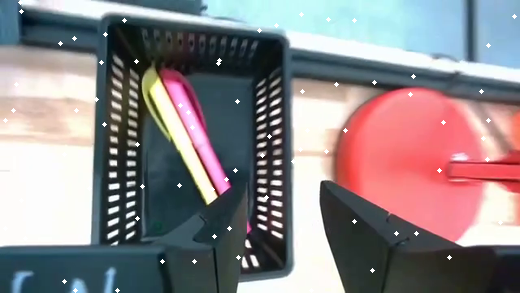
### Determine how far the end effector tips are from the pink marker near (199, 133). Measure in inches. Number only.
4.1

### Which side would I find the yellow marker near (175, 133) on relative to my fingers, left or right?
left

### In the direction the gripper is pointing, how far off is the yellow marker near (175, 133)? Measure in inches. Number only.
3.4

